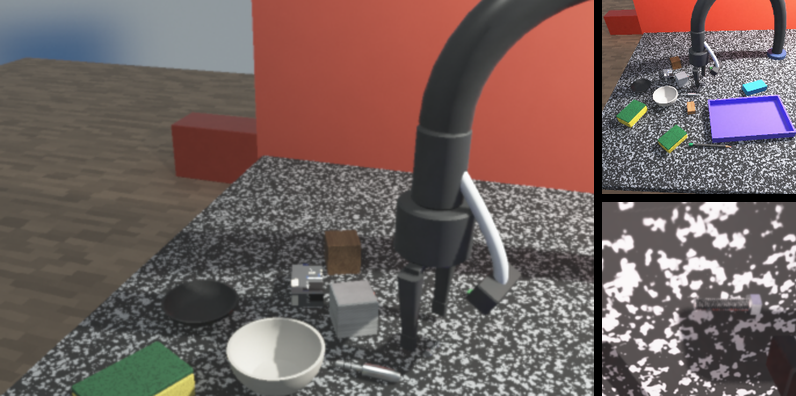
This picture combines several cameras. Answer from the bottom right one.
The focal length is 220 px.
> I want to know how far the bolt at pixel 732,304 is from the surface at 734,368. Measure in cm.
Approx. 4.1 cm.
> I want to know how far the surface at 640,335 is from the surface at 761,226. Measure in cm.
Approx. 6.5 cm.
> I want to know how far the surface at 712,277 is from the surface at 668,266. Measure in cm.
Approx. 1.8 cm.
